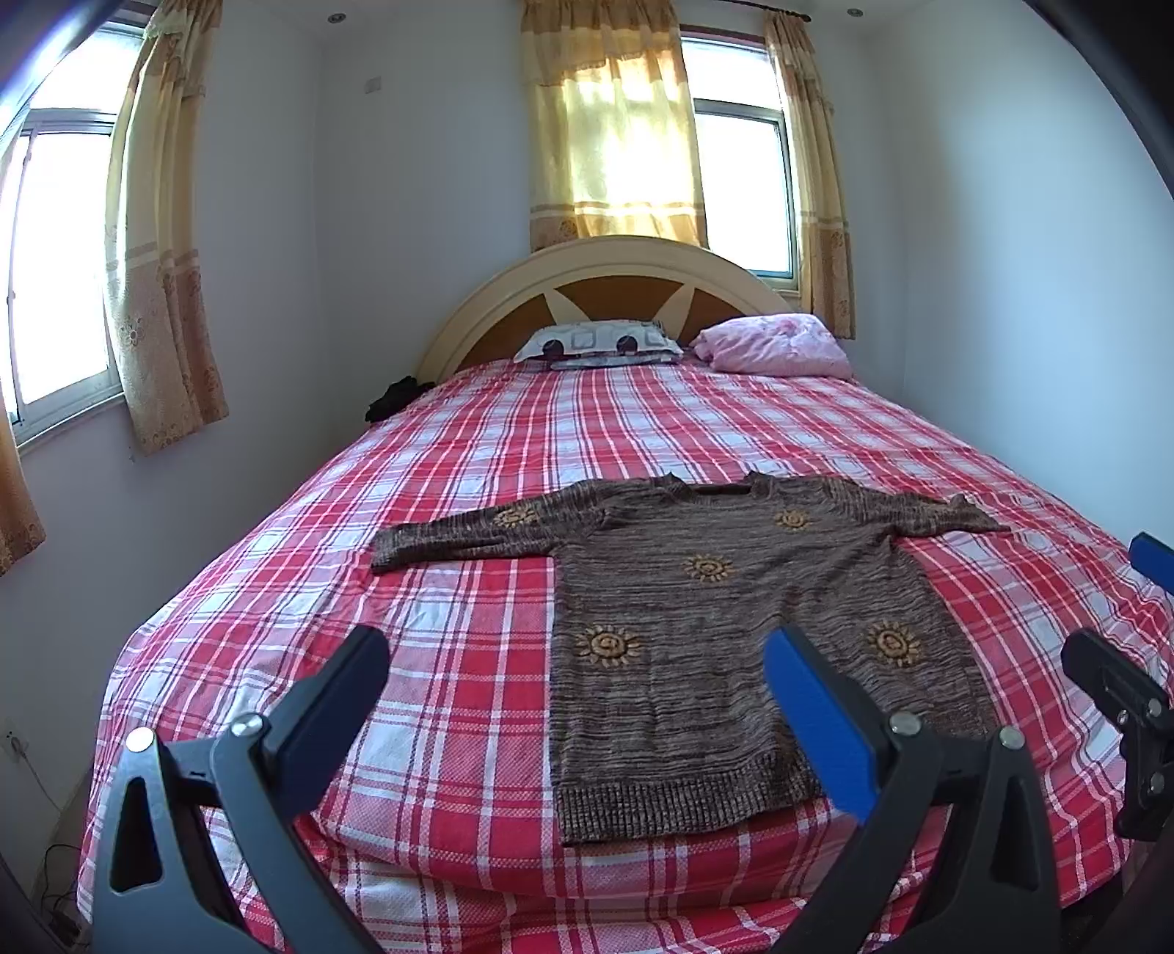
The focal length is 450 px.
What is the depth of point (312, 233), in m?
1.689
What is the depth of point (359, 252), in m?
1.816
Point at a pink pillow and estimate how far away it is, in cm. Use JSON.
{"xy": [780, 346], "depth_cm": 149.1}
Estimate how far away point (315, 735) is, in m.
0.070
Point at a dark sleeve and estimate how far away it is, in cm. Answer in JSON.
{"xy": [523, 528], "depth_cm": 58.0}
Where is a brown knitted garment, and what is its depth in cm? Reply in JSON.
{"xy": [670, 737], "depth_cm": 28.5}
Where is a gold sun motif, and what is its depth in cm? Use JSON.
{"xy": [613, 647], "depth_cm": 37.4}
